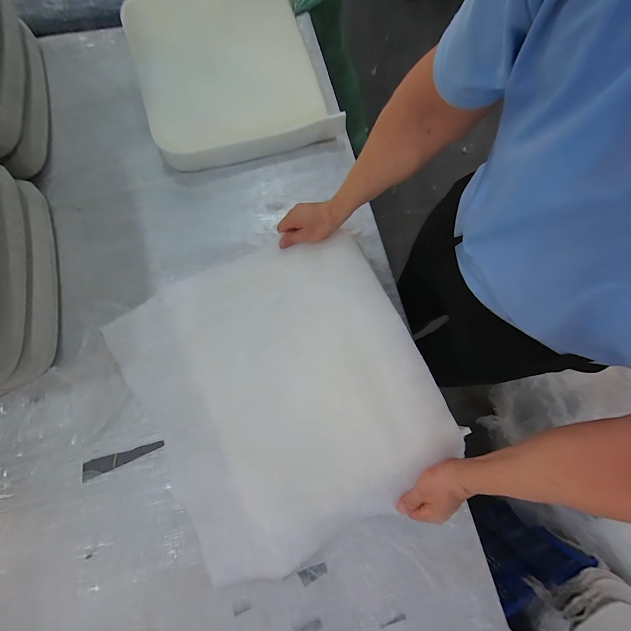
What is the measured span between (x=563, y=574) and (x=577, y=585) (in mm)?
39

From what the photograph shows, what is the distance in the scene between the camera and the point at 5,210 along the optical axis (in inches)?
20.60

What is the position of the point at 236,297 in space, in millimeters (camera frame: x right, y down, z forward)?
(-153, -35, 551)

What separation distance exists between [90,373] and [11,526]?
28.9 centimetres

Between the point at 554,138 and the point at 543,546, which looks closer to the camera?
the point at 554,138

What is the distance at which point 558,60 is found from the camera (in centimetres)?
19.0

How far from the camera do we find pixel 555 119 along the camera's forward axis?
0.21 meters

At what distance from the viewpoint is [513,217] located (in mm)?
282

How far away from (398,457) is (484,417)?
2.655 ft

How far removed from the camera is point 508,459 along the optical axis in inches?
15.53

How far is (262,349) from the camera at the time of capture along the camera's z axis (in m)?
0.54

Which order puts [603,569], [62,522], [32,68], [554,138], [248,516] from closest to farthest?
[554,138], [248,516], [62,522], [32,68], [603,569]

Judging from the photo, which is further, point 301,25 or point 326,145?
point 301,25

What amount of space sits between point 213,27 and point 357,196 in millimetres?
629

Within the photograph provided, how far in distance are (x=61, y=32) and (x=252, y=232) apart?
0.77 metres

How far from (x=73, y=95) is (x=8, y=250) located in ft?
1.54

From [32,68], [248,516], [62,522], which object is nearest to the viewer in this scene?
[248,516]

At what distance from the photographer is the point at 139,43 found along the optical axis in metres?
0.67

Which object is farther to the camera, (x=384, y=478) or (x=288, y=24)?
(x=288, y=24)

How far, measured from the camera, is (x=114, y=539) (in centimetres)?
51.7

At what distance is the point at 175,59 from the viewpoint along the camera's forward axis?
70.4cm

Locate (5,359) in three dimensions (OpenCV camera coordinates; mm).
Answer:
(-536, 76, 492)

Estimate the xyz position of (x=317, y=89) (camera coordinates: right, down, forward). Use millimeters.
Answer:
(8, -708, 890)
